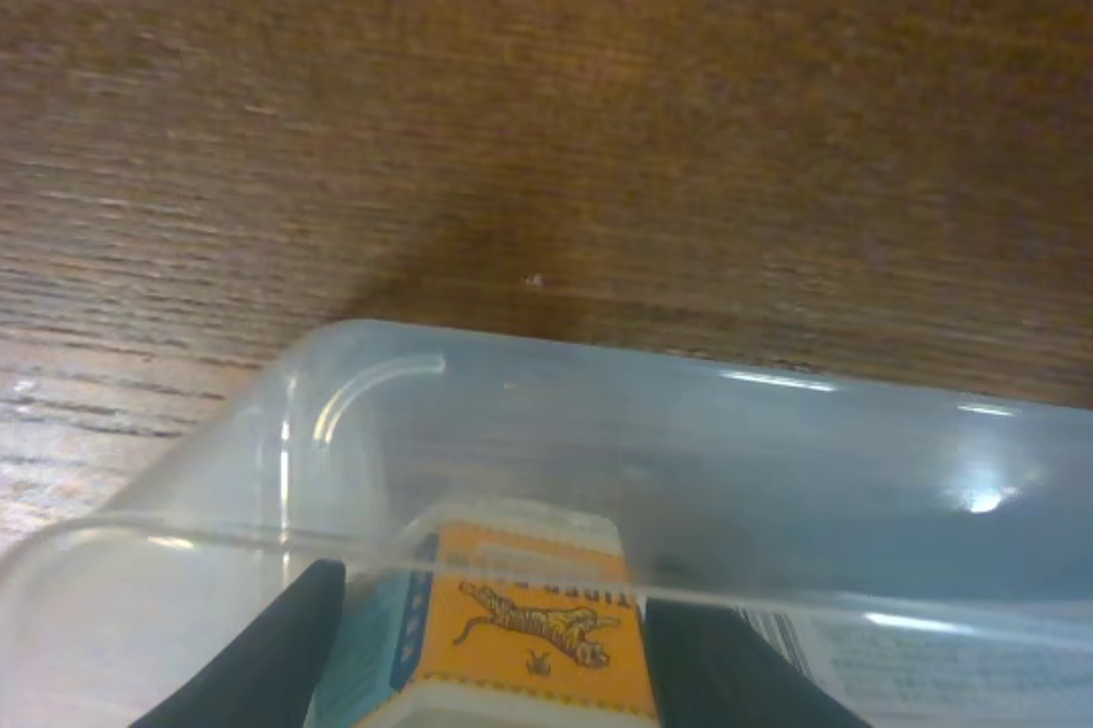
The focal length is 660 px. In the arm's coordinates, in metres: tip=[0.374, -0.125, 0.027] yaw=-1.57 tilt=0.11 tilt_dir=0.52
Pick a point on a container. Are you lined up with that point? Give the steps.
Container: at (911, 522)
Spot straight below the gripper: (512, 472)
Offset right in the image ~ 0.079 m
Offset up in the image ~ -0.008 m
Image right, in the arm's axes = (cos(yaw), sin(yaw)) = (cos(-1.57), sin(-1.57)) = (0.001, -1.000)
Image up, in the arm's axes = (-sin(yaw), cos(yaw)) = (1.000, 0.001)
Move = offset right * image right + offset up * image up = 0.079 * (0.001, -1.000) + (-0.008) * (1.000, 0.001) = (-0.008, -0.079) m
New position = tip + move = (0.374, -0.125) + (-0.008, -0.079) = (0.366, -0.204) m
Distance to move = sqrt((-0.008)**2 + (-0.079)**2) = 0.079 m
Lined up (within 0.02 m)? 0.079 >= 0.02, so no
